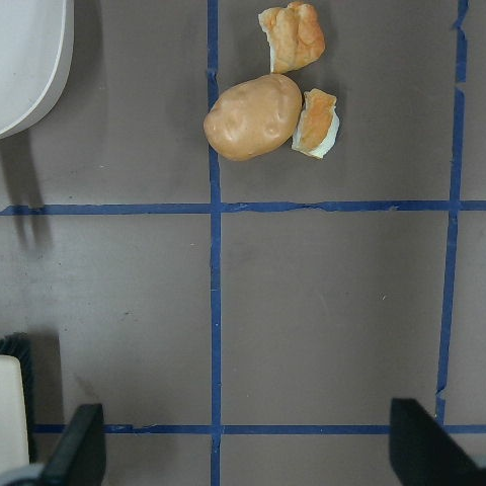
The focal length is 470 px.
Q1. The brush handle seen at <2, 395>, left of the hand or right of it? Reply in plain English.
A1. Relative to the end effector, the brush handle seen at <2, 395> falls on the left.

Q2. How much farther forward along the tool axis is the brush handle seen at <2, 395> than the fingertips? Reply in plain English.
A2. In the pointing direction, the distance still to close between the jaws and the brush handle seen at <2, 395> is 28 cm.

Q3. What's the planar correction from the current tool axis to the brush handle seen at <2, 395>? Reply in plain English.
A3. The sideways and vertical offset from the gripper's axis to the brush handle seen at <2, 395> is 21 cm to the left and 12 cm down.

